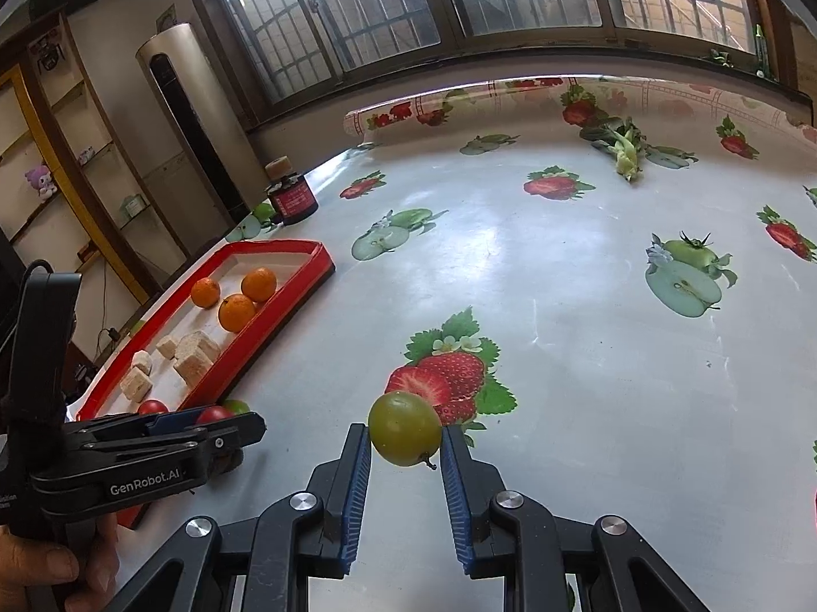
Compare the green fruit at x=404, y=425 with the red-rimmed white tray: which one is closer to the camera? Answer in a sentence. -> It looks like the green fruit is nearer.
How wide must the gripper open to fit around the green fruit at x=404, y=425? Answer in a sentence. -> That'd be about 2.5 cm.
